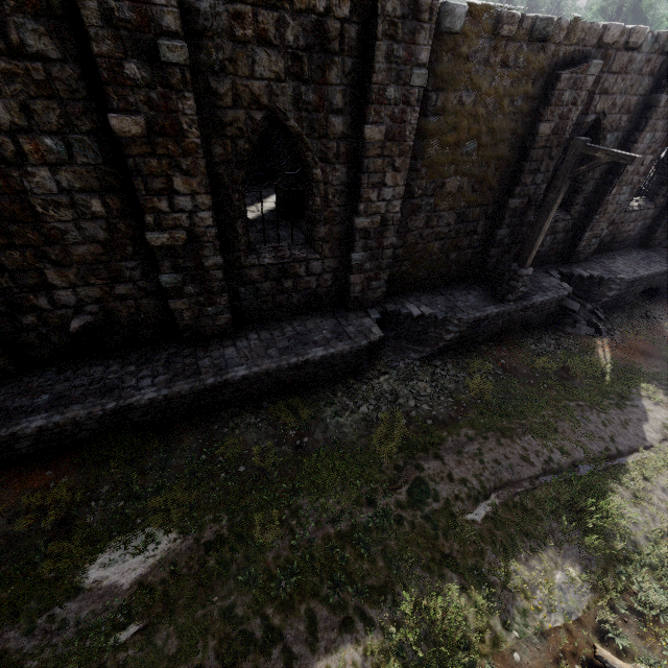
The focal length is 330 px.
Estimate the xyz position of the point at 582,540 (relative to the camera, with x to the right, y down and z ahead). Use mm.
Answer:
(4845, 4012, 6500)

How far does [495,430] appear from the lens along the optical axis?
861 cm

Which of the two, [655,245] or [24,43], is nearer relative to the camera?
[24,43]

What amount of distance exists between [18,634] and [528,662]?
7.74 meters

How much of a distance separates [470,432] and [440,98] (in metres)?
8.06

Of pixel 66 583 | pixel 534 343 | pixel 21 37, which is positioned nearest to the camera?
pixel 21 37

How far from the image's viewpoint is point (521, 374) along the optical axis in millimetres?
10453

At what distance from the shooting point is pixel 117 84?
516 cm

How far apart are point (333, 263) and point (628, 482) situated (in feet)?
29.2

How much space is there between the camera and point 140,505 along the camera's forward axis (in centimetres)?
643

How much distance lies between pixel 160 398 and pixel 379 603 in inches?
228

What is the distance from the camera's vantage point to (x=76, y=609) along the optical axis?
5.18 metres

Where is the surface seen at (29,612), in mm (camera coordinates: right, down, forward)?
(-4640, 4242, 5094)

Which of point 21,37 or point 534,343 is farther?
point 534,343

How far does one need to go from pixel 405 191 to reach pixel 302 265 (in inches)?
133

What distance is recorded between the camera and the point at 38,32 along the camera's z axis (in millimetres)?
4773

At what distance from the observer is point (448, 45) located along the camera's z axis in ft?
23.2

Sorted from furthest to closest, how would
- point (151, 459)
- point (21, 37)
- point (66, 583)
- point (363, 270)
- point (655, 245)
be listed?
point (655, 245) → point (363, 270) → point (151, 459) → point (66, 583) → point (21, 37)

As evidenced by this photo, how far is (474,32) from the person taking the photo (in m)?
7.13

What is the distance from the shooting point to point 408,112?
7285 mm

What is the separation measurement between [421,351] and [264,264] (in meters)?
5.52

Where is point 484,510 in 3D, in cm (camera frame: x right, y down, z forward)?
(317, 372, 702)
